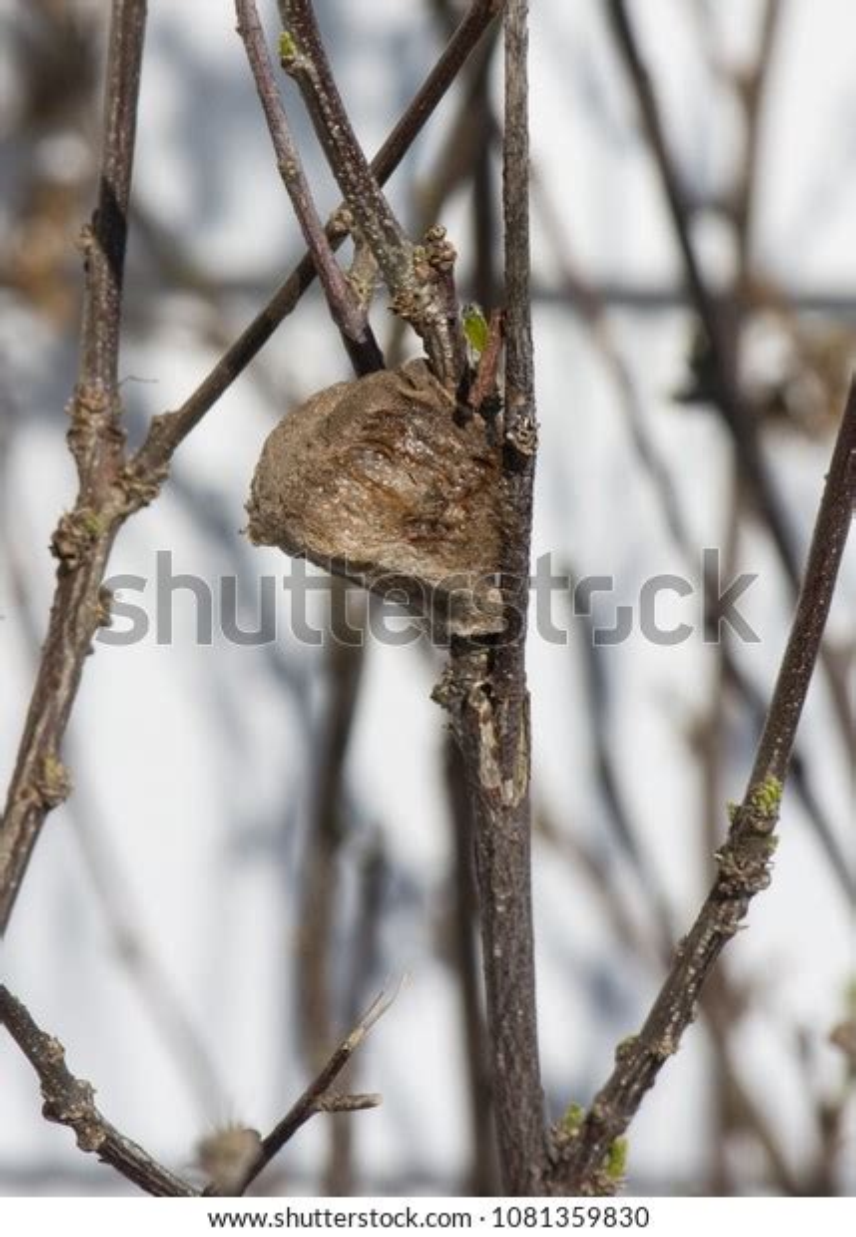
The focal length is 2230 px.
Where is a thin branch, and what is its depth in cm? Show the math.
Position in the image: (320, 1096)
Edge pixels: (236, 1194), (400, 986)
Size in the image = √((400 − 236)² + (1194 − 986)²) = 265 px
Physical size ≈ 2.7 cm
Depth = focal length × physical size ÷ size in the image = 2230 × 2.7 ÷ 265 = 22.7 cm
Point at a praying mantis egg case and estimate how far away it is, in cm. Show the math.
Position in the image: (390, 495)
Edge pixels: (292, 412), (501, 607)
Size in the image = √((501 − 292)² + (607 − 412)²) = 286 px
Physical size ≈ 3.0 cm
Depth = focal length × physical size ÷ size in the image = 2230 × 3.0 ÷ 286 = 23.4 cm
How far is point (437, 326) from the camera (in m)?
0.224
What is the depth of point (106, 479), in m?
0.266
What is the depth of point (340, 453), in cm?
23.1
